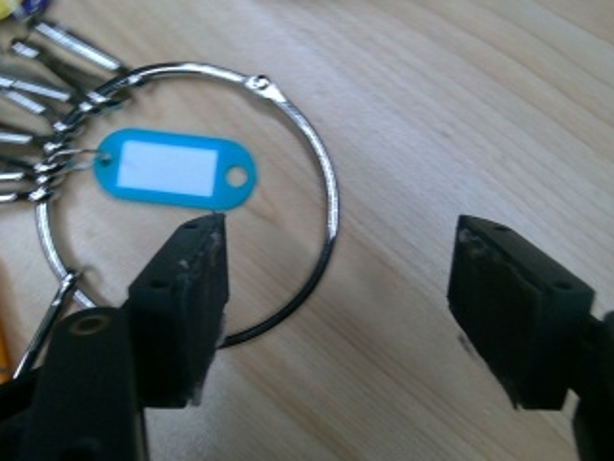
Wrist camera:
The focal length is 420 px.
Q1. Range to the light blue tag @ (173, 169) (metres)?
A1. 0.127

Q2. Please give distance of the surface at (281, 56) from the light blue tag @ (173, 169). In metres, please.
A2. 0.051

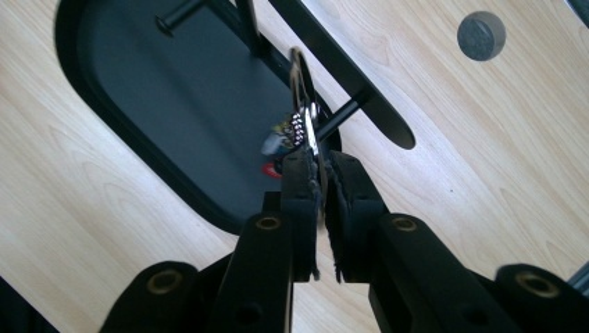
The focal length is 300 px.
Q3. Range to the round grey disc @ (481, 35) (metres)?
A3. 0.307

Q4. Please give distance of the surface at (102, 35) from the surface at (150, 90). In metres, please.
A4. 0.071

